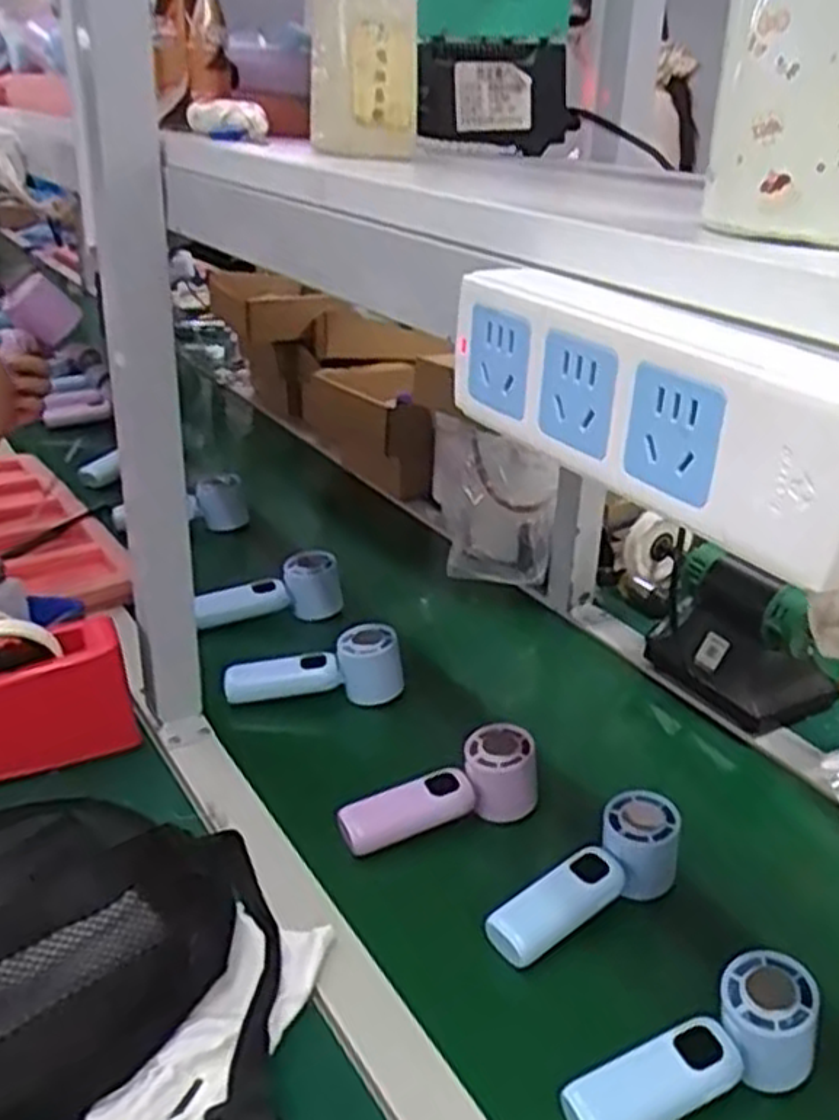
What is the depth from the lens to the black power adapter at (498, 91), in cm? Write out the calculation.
Edges: (417, 119), (579, 119)
True size parallel to the image plane ≈ 13.3 cm
Apparent size = 579 − 417 = 162 px
Focal length ≈ 940 px
Distance from the camera = focal length × true size / apparent size = 940 × 13.3 / 162 = 77.2 cm
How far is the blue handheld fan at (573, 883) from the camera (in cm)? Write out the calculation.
Edges: (510, 965), (676, 806)
True size parallel to the image plane ≈ 15.9 cm
Apparent size = √((676 − 510)² + (965 − 806)²) = 230 px
Distance from the camera = focal length × true size / apparent size = 940 × 15.9 / 230 = 65.0 cm
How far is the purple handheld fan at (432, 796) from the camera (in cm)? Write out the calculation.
Edges: (337, 812), (537, 766)
True size parallel to the image plane ≈ 15.7 cm
Apparent size = √((537 − 337)² + (812 − 766)²) = 205 px
Distance from the camera = focal length × true size / apparent size = 940 × 15.7 / 205 = 72.0 cm
